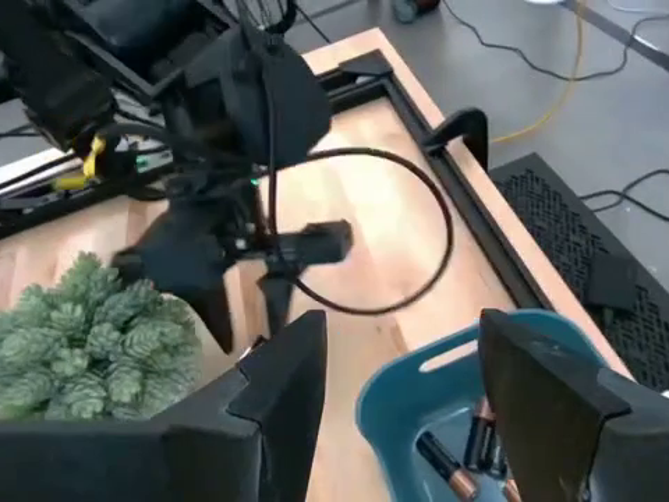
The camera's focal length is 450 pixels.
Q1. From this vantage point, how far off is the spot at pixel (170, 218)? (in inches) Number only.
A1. 11.7

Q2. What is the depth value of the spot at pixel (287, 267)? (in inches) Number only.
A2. 12.8

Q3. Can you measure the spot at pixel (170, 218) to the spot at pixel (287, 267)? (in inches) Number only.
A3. 3.3

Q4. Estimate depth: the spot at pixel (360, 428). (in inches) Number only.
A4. 10.4

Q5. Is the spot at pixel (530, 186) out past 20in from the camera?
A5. Yep

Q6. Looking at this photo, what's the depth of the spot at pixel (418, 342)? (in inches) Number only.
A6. 14.4

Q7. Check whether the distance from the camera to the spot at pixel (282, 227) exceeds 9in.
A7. Yep

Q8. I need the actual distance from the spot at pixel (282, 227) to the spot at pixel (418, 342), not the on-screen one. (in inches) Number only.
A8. 7.9

